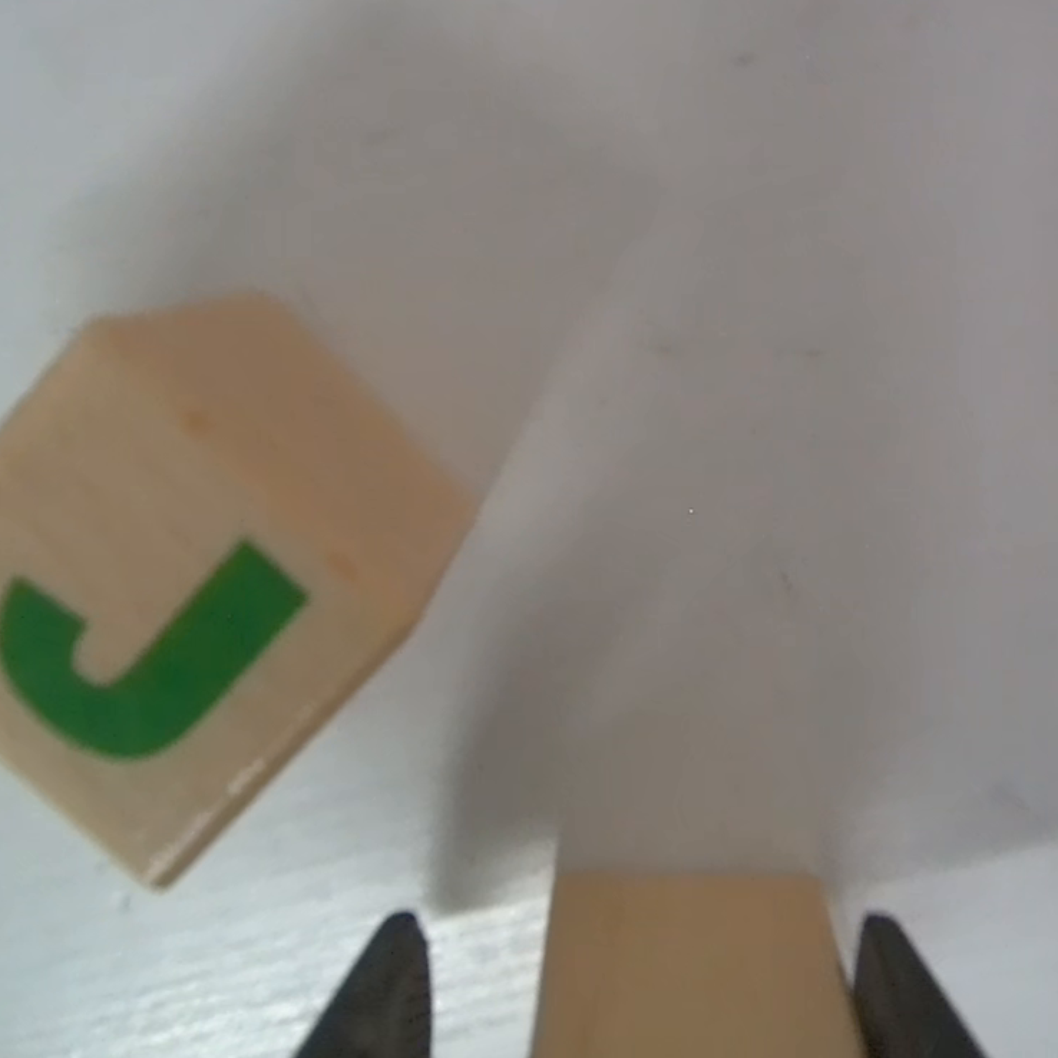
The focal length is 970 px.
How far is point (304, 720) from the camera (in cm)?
7.0
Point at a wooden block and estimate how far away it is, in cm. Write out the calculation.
Pixel: (181, 556)
Edge pixels: (9, 418), (338, 703)
Size in pixels = sqrt((338 - 9)^2 + (703 - 418)^2) = 435 px
True size: about 2.9 cm
Depth = focal length * true size / size in pixels = 970 * 2.9 / 435 = 6.5 cm
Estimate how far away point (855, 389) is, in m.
0.095
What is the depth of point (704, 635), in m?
0.100
